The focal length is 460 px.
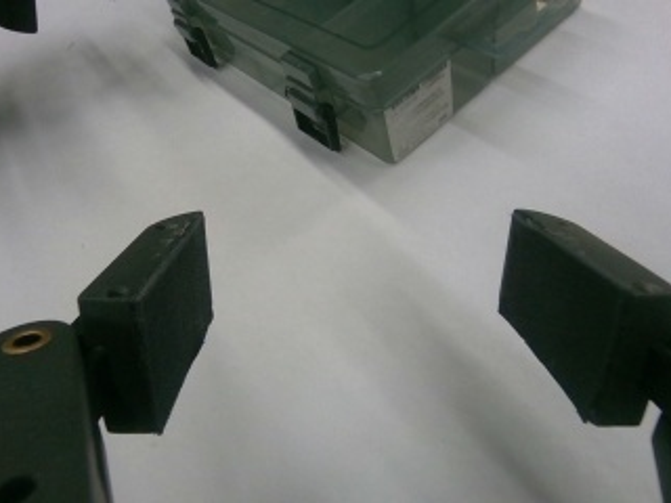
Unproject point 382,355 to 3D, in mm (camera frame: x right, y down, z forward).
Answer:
(15, 34, 150)

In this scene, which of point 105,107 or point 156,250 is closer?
point 156,250

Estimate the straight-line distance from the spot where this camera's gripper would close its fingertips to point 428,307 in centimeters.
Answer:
5.1

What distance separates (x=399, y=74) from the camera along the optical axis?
16.0 centimetres

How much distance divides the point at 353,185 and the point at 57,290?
14.5 centimetres

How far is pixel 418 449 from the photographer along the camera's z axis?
0.434 feet

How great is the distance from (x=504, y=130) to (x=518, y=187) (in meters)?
0.030

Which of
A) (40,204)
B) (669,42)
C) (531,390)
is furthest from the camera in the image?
(40,204)

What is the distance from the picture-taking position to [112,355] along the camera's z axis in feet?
0.231

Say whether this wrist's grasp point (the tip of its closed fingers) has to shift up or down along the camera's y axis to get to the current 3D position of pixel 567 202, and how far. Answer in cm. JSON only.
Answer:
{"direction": "up", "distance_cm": 2.4}

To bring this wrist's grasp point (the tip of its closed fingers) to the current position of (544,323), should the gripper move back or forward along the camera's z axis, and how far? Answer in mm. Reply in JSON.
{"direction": "back", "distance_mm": 27}

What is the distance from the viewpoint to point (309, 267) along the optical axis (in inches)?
6.96

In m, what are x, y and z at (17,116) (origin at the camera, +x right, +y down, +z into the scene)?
(-0.222, -0.095, 0.311)

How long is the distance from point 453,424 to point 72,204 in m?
0.218

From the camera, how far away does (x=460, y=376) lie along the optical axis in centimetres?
14.0

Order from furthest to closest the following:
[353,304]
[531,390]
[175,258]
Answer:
[353,304] > [531,390] > [175,258]

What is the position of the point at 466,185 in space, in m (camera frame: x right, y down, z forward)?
(0.051, -0.026, 0.178)

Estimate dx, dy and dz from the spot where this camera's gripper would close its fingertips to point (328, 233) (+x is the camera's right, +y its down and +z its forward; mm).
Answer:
(-9, -14, 70)

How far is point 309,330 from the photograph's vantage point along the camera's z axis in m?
0.162

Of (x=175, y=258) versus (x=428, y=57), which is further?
(x=428, y=57)

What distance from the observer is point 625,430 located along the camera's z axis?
0.399ft

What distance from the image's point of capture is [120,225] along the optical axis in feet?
0.720

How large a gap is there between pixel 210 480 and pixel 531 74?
20.5cm

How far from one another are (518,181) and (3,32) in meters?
0.475

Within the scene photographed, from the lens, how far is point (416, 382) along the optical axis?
0.143 meters

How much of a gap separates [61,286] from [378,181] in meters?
0.154

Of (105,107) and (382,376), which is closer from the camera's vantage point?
(382,376)
